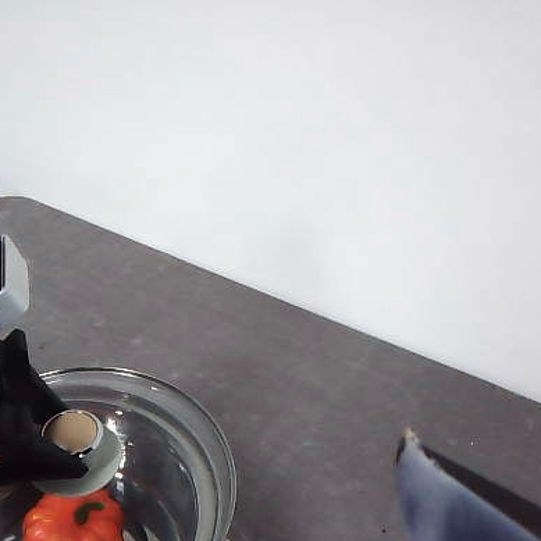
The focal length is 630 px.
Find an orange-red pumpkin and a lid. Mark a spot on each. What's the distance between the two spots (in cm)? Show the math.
Orange-red pumpkin: at (73, 540), depth ≈ 48.4 cm
Lid: at (175, 480), depth ≈ 54.9 cm
Gap in the image plane ≈ 8.5 cm
Depth gap = 54.9 − 48.4 = 6.5 cm
Total distance = √(gap in the image plane² + depth gap²) = √(8.5² + 6.5²) = 10.7 cm
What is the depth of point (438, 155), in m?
0.689
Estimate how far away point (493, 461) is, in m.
0.694
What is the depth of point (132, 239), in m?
1.026
